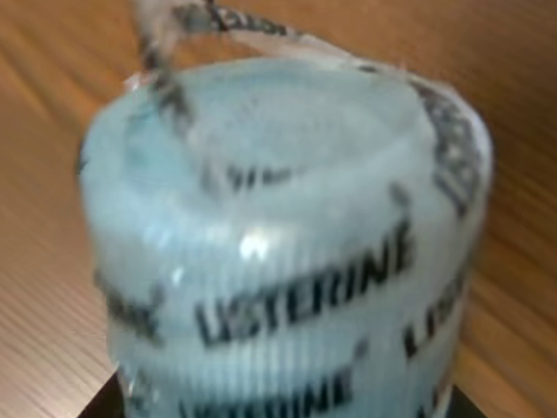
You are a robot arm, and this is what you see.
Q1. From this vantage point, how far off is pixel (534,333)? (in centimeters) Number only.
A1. 22.6

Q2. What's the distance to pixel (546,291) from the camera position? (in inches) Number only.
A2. 9.0

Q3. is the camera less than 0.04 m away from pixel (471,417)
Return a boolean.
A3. False

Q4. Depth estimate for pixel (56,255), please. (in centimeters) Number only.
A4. 24.1

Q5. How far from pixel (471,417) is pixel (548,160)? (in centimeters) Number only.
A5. 20.2

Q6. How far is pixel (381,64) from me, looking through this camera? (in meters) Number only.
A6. 0.252

